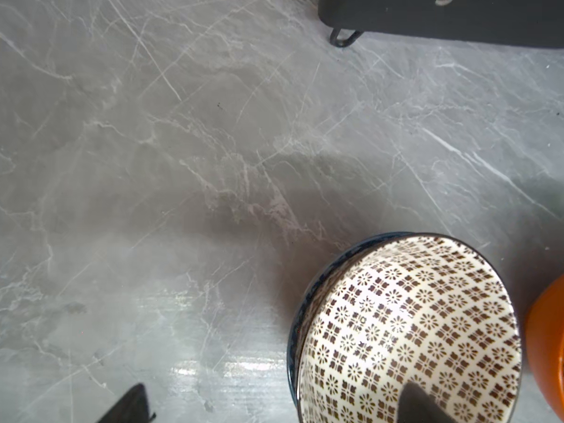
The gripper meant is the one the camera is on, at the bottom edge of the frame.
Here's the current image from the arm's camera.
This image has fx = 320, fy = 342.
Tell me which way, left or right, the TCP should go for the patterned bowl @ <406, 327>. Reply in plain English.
right
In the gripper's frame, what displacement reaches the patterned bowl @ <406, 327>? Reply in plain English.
You'd move 0.074 m to the right, 0.044 m down and 0.073 m forward.
